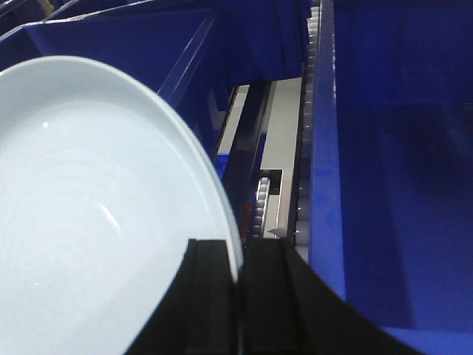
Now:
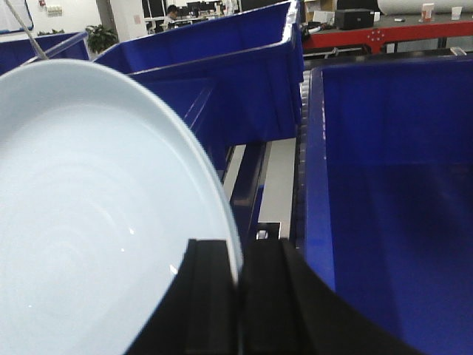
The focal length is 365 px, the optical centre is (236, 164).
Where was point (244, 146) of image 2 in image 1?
[247, 85]
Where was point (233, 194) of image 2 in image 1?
[236, 134]
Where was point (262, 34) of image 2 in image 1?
out of view
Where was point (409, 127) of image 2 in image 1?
[423, 64]
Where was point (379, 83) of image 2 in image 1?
[394, 14]
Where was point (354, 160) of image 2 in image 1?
[362, 100]
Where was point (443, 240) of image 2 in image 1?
[450, 181]
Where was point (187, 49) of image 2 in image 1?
out of view
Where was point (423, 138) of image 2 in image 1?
[437, 76]
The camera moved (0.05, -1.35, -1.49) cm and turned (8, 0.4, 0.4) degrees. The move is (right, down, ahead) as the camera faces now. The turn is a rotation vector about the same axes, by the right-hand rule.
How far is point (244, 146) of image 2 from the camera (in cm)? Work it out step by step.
Match in image 1: (247, 85)
Lens distortion: small
Corrected for the turn = (247, 85) rotated by (-8, -0.4, -0.4) degrees = (244, 137)
Parallax in y = 137 - 146 = -9 px, too small to triangulate
Depth ≈ 70.0 cm
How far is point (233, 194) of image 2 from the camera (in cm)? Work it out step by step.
Match in image 1: (236, 134)
Lens distortion: small
Corrected for the turn = (236, 134) rotated by (-8, -0.4, -0.4) degrees = (233, 185)
Parallax in y = 185 - 194 = -9 px, too small to triangulate
Depth ≈ 56.9 cm
